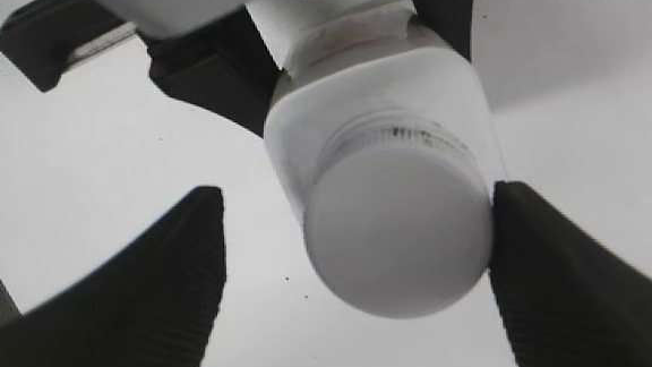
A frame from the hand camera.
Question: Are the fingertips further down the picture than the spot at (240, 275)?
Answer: no

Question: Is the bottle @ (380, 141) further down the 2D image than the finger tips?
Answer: no

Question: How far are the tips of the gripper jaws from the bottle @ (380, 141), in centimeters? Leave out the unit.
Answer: 2.1

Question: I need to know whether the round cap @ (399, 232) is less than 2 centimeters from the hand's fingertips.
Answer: yes

